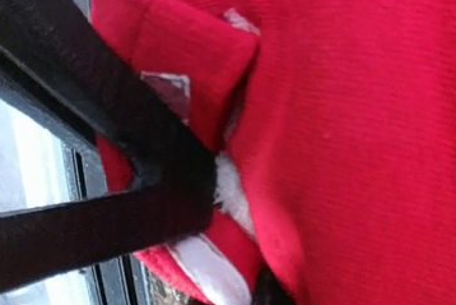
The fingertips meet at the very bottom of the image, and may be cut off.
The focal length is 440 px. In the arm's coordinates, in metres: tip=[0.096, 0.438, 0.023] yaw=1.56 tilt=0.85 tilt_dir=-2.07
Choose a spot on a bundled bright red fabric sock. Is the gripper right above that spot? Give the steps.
Bundled bright red fabric sock: at (436, 59)
Where the gripper would land: (244, 296)
Error right in the image ≈ 0.030 m
Error up in the image ≈ 0.045 m
Image right, in the arm's axes = (cos(yaw), sin(yaw)) = (cos(1.56), sin(1.56)) = (0.011, 1.000)
Image up, in the arm's axes = (-sin(yaw), cos(yaw)) = (-1.000, 0.011)
Move = error right × image right + error up × image up = 0.030 × (0.011, 1.000) + 0.045 × (-1.000, 0.011) = (-0.045, 0.030) m
Goal = tip + move = (0.096, 0.438) + (-0.045, 0.030) = (0.051, 0.468) m
Length of the move = √((-0.045)² + 0.030²) = 0.054 m
Lined up (within 0.02 m)? 0.054 ≥ 0.02, so no
